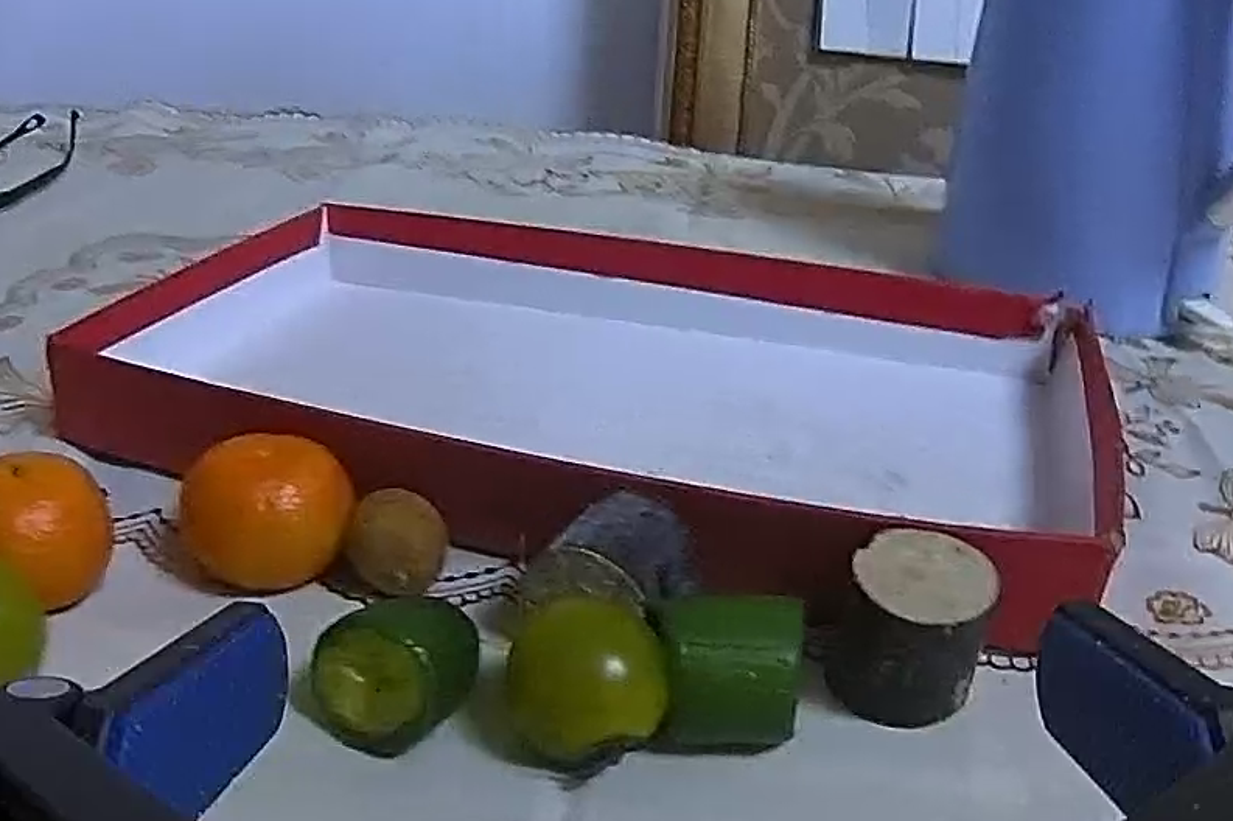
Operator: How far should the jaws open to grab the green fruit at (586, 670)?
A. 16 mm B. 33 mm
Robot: B
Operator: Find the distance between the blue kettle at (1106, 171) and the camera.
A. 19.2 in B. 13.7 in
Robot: A
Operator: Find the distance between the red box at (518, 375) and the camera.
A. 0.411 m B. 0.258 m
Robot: A
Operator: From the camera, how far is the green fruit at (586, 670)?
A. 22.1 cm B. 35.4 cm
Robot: A
